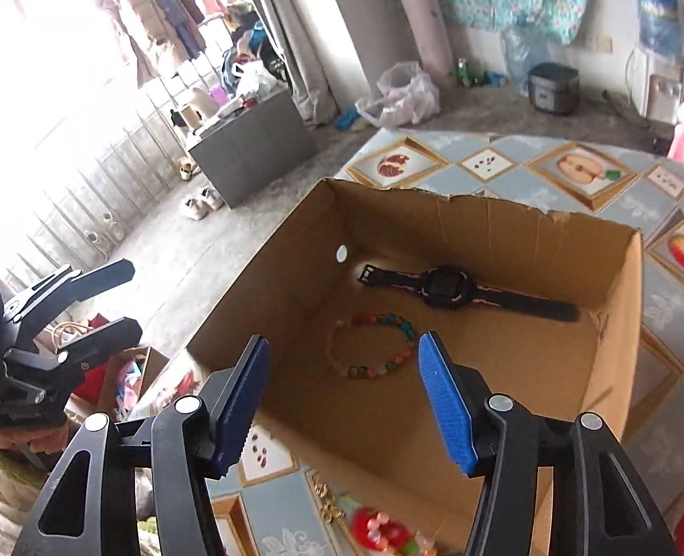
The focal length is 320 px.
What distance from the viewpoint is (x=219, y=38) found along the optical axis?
1983 millimetres

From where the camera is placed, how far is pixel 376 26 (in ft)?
4.58

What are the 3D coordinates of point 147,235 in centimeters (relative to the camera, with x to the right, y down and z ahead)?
(-128.4, -26.5, 184.5)

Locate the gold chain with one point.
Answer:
(330, 498)

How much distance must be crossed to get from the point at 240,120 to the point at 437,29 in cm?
119.6

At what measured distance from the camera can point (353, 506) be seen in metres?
0.22

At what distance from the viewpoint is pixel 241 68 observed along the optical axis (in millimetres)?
1378

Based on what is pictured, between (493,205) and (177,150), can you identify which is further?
(177,150)

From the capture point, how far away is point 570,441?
6.0cm

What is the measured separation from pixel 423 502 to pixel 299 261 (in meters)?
0.25

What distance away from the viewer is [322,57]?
150.7cm

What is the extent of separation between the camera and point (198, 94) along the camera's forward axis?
5.043 feet

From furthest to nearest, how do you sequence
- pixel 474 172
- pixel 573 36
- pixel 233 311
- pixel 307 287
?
pixel 573 36
pixel 474 172
pixel 307 287
pixel 233 311

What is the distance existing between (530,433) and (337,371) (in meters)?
0.26

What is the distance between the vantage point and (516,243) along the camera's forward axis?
24.2 centimetres

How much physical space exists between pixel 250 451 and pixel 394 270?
0.818 ft

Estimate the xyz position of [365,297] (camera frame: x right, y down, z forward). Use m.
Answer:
(0.026, 0.021, 0.351)

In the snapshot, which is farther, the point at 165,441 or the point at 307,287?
the point at 307,287
